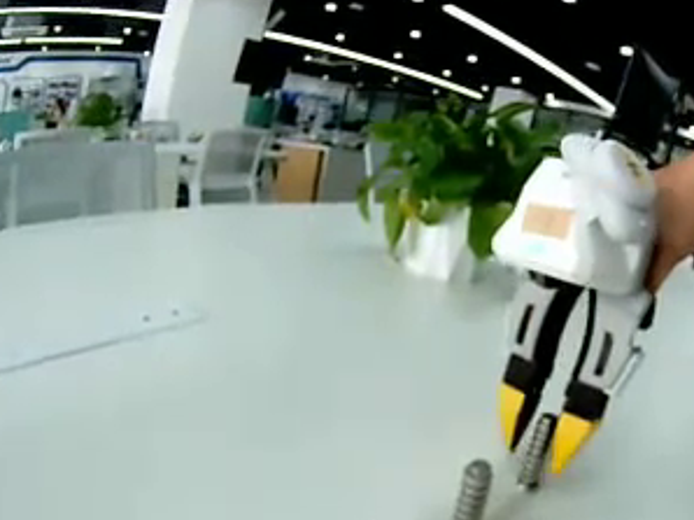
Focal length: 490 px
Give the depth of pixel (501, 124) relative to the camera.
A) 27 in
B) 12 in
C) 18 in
A)
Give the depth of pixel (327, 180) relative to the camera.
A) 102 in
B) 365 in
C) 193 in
C)
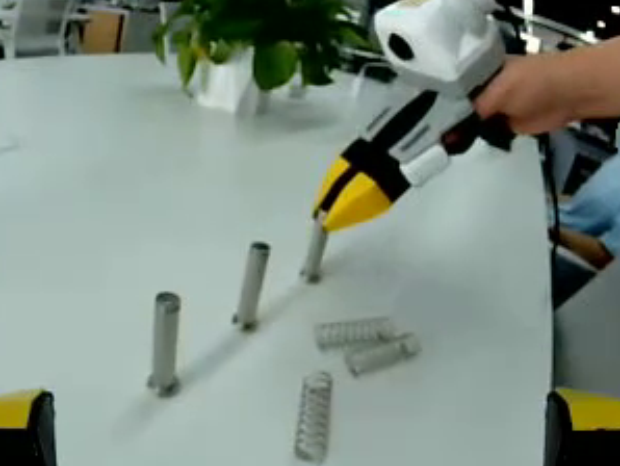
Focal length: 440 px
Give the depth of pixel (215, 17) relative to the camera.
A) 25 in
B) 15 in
A)
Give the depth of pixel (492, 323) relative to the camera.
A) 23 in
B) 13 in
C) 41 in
B)
